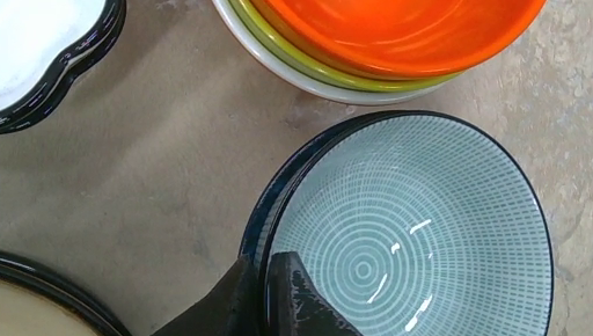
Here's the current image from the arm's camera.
<question>Which sits closer to the camera, the spot at pixel 483,265 or the spot at pixel 265,199, in this frame? Tell me briefly.</question>
<answer>It's the spot at pixel 265,199.</answer>
<question>Give the depth of the spot at pixel 443,262 relative to the camera. Tell me briefly.</question>
<answer>Somewhere near 185 millimetres.</answer>
<question>I need to know which of the spot at pixel 531,37 and the spot at pixel 491,174 is farther from the camera. Tell me briefly.</question>
<answer>The spot at pixel 531,37 is further away.</answer>
<question>Give an estimate of the distance between the spot at pixel 509,97 and the spot at pixel 491,174. Tell me briefly.</question>
<answer>The distance is about 95 millimetres.</answer>
<question>From where the camera stands, is the spot at pixel 520,236 or the spot at pixel 509,97 closer? Tell me briefly.</question>
<answer>Going with the spot at pixel 520,236.</answer>
<question>Using depth, how far is the spot at pixel 265,199 from the spot at pixel 531,37? Tell me briefly.</question>
<answer>Roughly 183 millimetres in a straight line.</answer>
